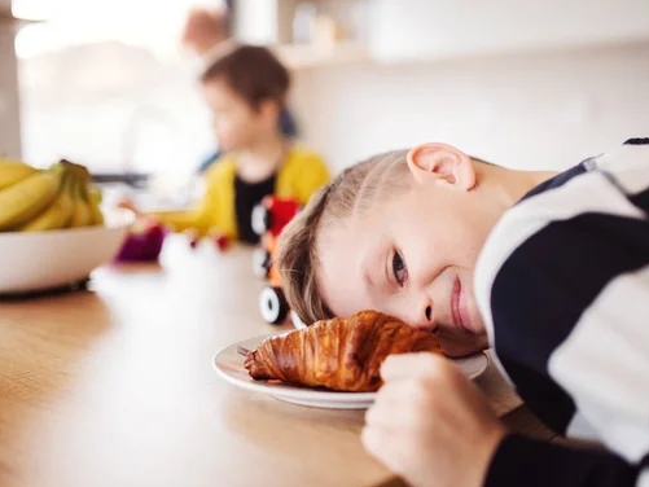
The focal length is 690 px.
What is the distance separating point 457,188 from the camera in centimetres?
69

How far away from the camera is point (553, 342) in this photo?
1.49 ft

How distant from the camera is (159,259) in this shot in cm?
136

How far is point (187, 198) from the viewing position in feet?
10.1

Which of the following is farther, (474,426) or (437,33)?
(437,33)

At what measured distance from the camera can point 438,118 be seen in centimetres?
315

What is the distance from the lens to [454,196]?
688 mm

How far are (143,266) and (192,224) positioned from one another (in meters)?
0.83

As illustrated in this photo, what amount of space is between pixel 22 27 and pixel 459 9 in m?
1.65

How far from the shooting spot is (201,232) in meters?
2.12

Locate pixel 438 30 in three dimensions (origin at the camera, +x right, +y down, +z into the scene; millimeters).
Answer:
(437, -817, 2643)

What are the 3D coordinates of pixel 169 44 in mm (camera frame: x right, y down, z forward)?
(-828, -1060, 3720)

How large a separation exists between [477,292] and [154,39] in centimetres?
350

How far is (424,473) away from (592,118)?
8.29 ft

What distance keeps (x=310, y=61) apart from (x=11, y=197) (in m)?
2.32

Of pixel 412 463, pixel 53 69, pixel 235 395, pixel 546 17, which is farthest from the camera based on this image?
pixel 53 69

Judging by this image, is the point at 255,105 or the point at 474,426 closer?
the point at 474,426

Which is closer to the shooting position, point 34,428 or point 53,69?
point 34,428

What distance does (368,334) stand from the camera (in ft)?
1.80

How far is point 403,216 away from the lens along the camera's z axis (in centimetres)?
69

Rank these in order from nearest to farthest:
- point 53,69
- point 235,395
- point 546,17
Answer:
point 235,395 < point 546,17 < point 53,69

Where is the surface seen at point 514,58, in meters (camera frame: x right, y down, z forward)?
(0.79, -0.77, 2.87)

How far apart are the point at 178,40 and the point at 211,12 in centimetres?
23
